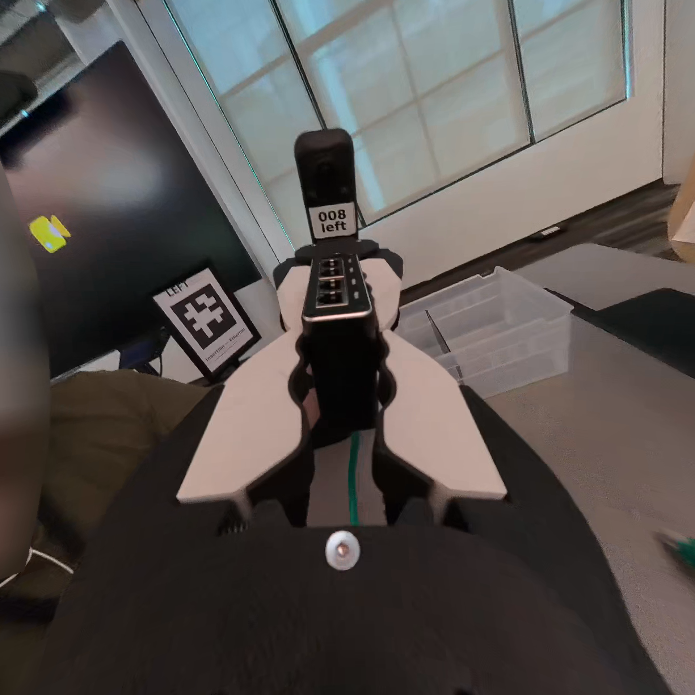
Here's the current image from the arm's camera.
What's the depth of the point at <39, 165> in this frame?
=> Around 124.4 centimeters.
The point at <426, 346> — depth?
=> Around 57.7 centimeters.
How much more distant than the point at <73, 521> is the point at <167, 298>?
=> Around 49.1 centimeters.
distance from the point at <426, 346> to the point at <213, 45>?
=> Around 309.0 centimeters.
